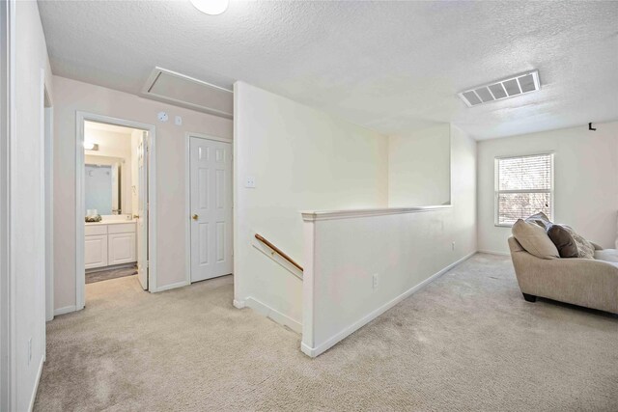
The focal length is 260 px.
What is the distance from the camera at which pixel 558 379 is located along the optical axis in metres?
1.63

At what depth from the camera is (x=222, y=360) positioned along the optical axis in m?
1.83

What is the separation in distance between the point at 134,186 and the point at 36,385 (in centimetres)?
354

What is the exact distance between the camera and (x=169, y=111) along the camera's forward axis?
3285mm

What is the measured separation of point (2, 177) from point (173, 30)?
148 centimetres

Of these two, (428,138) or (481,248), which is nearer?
(428,138)

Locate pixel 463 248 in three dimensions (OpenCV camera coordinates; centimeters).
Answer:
(276, 76, 466)

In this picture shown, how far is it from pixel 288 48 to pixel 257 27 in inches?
13.1

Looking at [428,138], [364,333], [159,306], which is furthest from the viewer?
[428,138]

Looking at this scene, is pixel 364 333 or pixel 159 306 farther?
pixel 159 306

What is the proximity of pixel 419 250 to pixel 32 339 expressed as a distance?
11.3 ft

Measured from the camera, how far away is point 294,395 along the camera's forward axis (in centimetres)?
151

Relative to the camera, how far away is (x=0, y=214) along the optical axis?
1.08m

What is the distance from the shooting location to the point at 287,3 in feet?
5.43

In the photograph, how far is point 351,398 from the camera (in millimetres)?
1484

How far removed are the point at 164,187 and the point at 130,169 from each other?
88.5 inches

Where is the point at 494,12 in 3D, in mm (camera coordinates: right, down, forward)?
(1231, -1286, 1726)

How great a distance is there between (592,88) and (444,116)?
1489mm

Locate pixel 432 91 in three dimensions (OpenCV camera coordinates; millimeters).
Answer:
(1411, -1317, 2984)

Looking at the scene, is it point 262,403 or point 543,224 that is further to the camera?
point 543,224

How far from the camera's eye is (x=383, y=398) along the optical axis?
58.5 inches

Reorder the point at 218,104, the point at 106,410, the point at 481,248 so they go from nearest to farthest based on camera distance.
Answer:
the point at 106,410, the point at 218,104, the point at 481,248

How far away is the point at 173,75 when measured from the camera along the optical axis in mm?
2570
